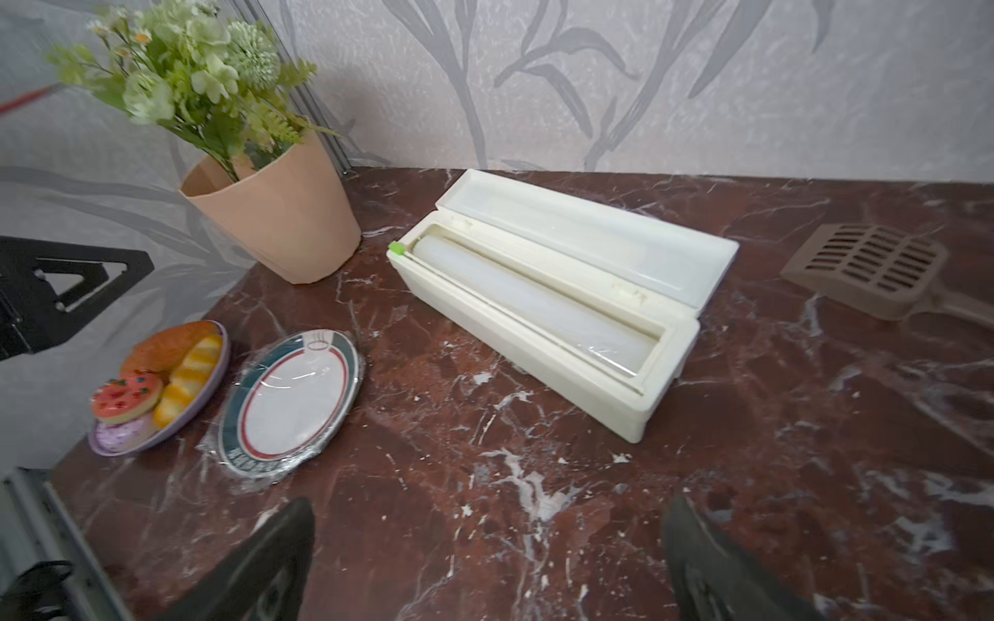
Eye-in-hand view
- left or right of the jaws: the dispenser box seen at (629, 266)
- Right
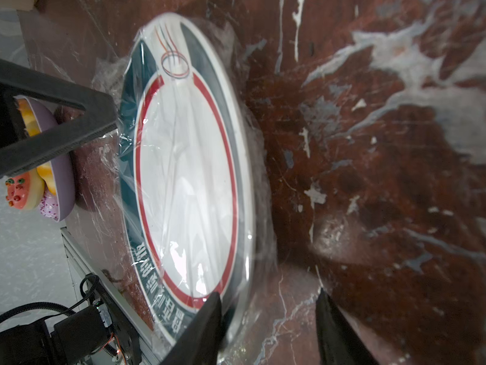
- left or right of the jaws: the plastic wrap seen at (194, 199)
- Left
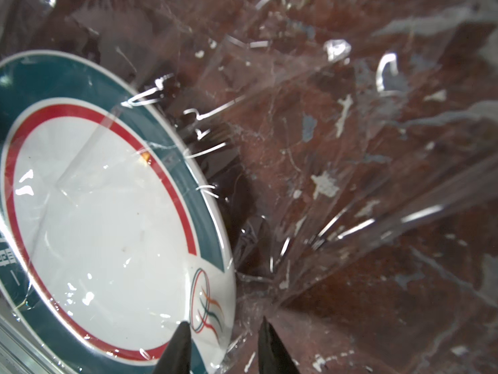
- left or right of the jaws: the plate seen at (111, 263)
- Left
